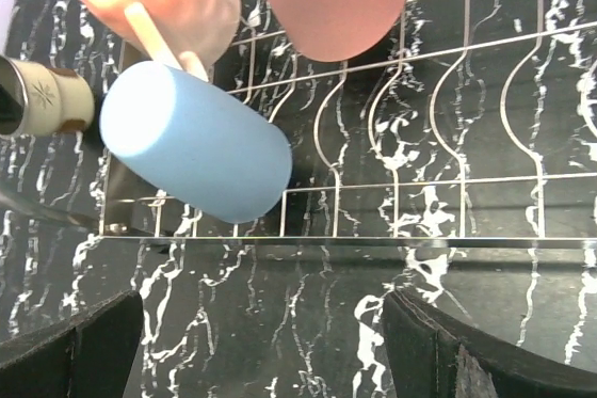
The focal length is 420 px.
Q: If the mug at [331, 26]'s image x-coordinate (increasing rightward) were mistakenly reported using the light blue tumbler's, would the value be too large or too small?
Options: too small | too large
A: too small
Q: To shove the tan cup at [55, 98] toward the middle of the image, which side of it do you press on, left or right?
Options: left | right
A: left
Q: Coming at the mug from the same side as the tan cup: is that the right or left in the camera image?
Options: right | left
A: left
Q: If the screen darkens row by row starting at the top, which of the light blue tumbler or the mug goes dark first?
Options: the mug | the light blue tumbler
A: the mug
Q: In a sideways sweep starting at the far left edge of the camera view, does the gripper line up with the light blue tumbler before or after its current spot?
Options: after | before
A: before
Q: Which would a tape measure from the camera show a bigger reading for, the tan cup or the mug?
Options: the tan cup | the mug
A: the tan cup
